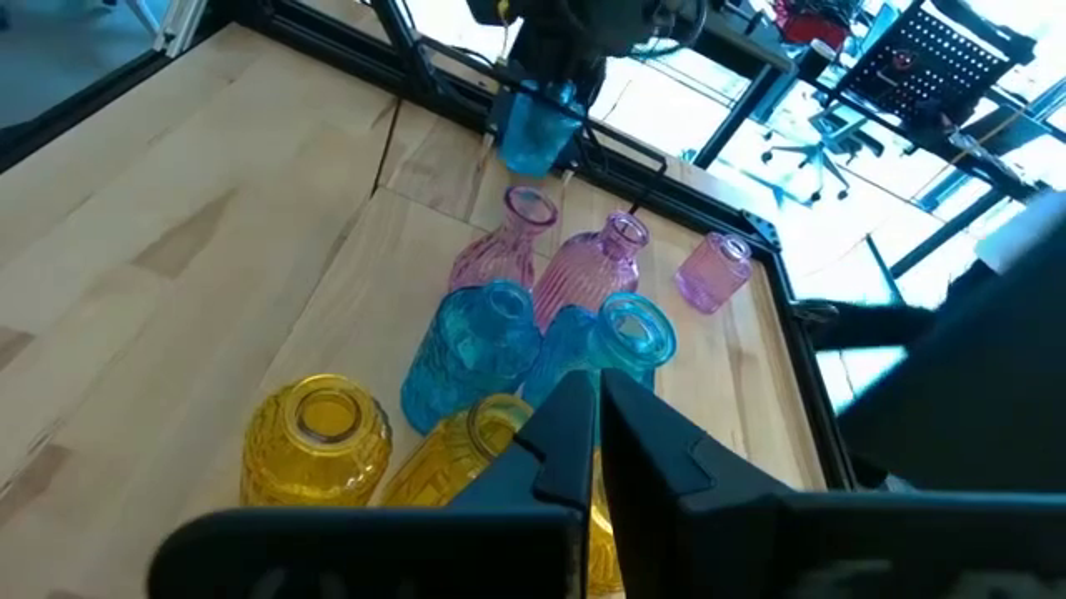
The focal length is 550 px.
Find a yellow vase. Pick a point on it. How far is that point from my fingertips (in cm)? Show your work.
Where the fingertips would meet: pixel (595, 394), depth ~ 10.9 cm
Yellow vase: pixel (320, 435), depth ~ 21.5 cm
Forward = object depth - fingertip depth = 21.5 - 10.9 = 10.6 cm
Right of the fingertips ~ -9.9 cm
Down from the fingertips ~ 3.4 cm
Total distance = sqrt(forward**2 + right**2 + down**2) = sqrt(10.6**2 + (-9.9)**2 + 3.4**2) = 14.9 cm
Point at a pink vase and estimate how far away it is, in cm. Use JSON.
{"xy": [497, 257], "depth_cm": 36.0}
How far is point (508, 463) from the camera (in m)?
0.067
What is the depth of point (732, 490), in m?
0.061
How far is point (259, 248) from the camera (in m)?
0.422
